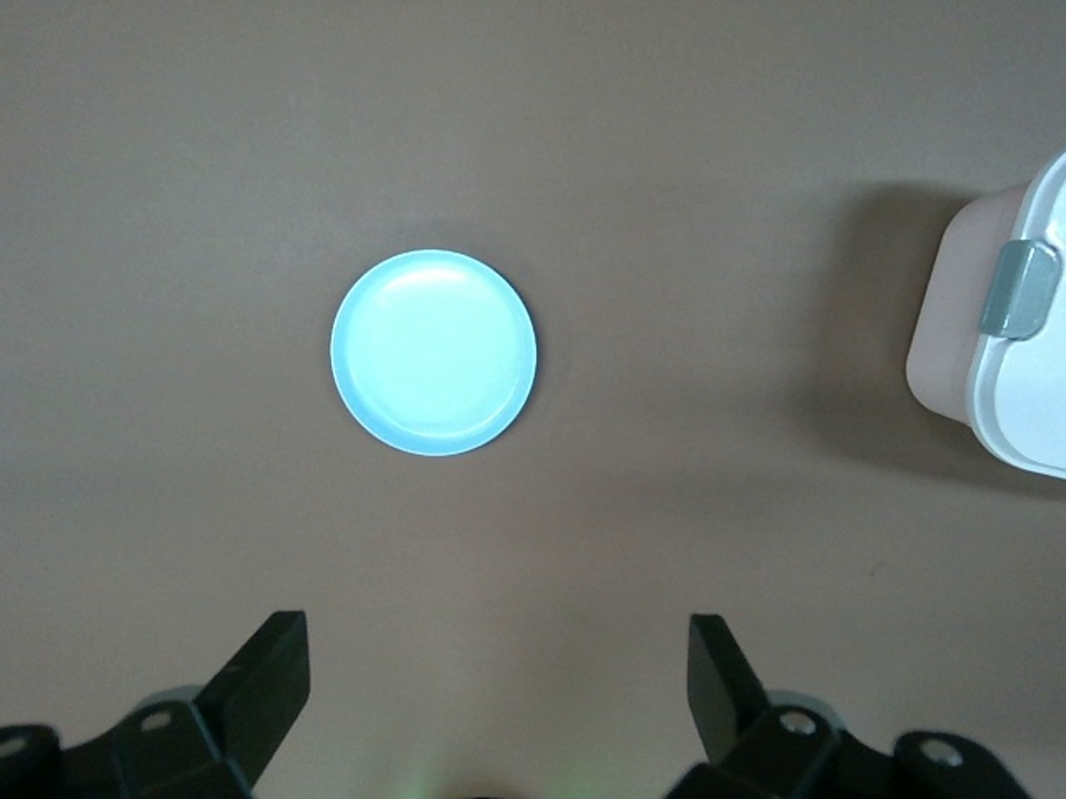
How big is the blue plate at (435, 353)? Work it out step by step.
Real span ≈ 18.8 cm
Edges: (330, 352), (537, 352)
Apparent span = 537 − 330 = 207 px
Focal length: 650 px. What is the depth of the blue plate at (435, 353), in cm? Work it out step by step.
Distance = focal length × real span / apparent span = 650 × 18.8 / 207 = 59.0 cm
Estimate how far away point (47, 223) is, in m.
0.581
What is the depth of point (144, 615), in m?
0.642
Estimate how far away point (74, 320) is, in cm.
59.5
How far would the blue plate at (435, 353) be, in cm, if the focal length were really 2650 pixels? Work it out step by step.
Distance = focal length × real span / apparent span = 2650 × 18.8 / 207 = 240.7 cm
